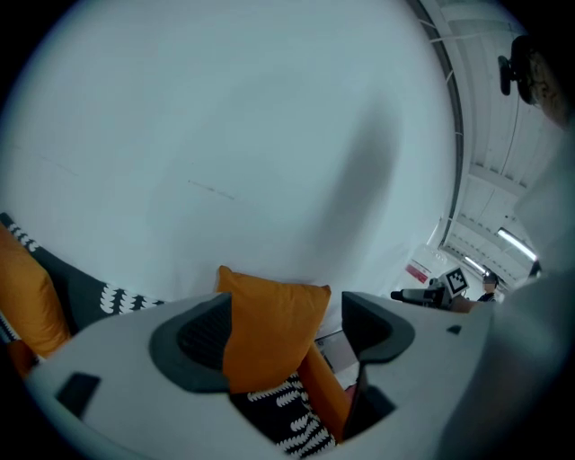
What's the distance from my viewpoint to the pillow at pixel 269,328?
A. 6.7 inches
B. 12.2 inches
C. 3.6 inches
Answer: B.
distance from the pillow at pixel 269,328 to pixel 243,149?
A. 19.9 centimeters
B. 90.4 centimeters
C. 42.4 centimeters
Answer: C.
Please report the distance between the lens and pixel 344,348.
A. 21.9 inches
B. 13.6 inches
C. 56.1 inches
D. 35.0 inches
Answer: D.
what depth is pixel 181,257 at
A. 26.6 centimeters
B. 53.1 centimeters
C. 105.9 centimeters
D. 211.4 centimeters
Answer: A.
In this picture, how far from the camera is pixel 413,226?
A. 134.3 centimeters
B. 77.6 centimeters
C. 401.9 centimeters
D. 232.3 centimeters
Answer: B.
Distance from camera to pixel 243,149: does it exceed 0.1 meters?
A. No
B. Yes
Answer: B.
